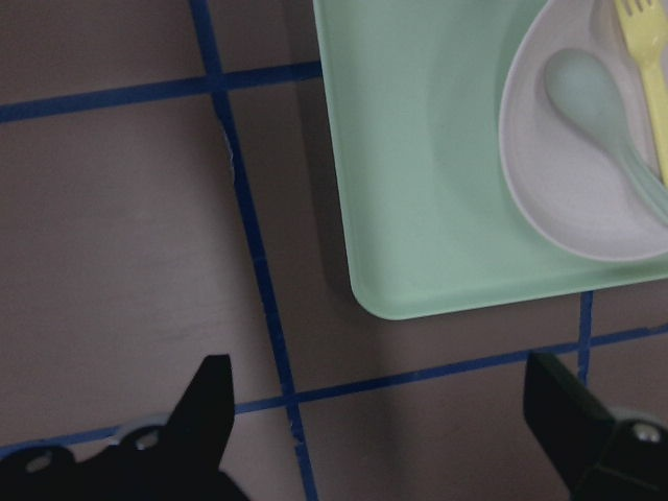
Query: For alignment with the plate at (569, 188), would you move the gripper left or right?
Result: Right.
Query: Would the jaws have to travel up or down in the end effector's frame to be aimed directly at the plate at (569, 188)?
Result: Up.
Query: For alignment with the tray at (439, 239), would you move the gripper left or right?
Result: Right.
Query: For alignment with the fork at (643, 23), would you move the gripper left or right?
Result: Right.
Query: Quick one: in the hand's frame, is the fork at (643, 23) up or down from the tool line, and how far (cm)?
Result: Up: 14.4 centimeters.
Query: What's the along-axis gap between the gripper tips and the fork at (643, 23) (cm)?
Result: Approx. 17.3 centimeters.
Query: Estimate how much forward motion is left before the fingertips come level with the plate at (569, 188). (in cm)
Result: Approx. 19.6 centimeters.
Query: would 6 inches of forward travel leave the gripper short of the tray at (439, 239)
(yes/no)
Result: Yes.
